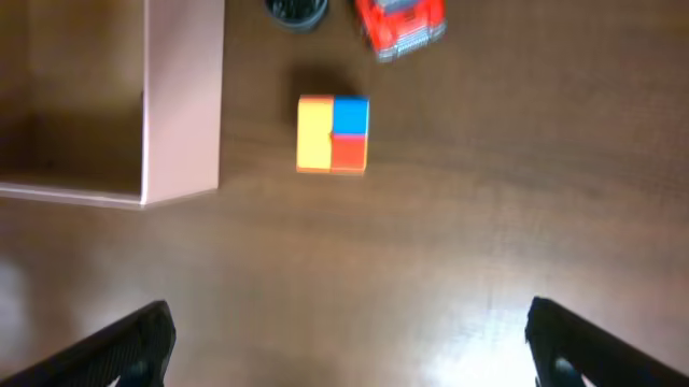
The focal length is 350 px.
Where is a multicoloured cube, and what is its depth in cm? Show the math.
Position in the image: (334, 116)
Endpoints: (331, 172), (334, 95)
Apparent size = sqrt((334 - 331)^2 + (172 - 95)^2) = 77 px
True size ≈ 5.5 cm
Distance from the camera = focal length * true size / apparent size = 350 * 5.5 / 77 = 25.0 cm
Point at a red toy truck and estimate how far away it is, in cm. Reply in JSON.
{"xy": [403, 23], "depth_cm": 25.1}
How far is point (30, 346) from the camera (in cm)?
36.6
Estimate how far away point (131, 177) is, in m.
0.324
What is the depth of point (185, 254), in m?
0.334
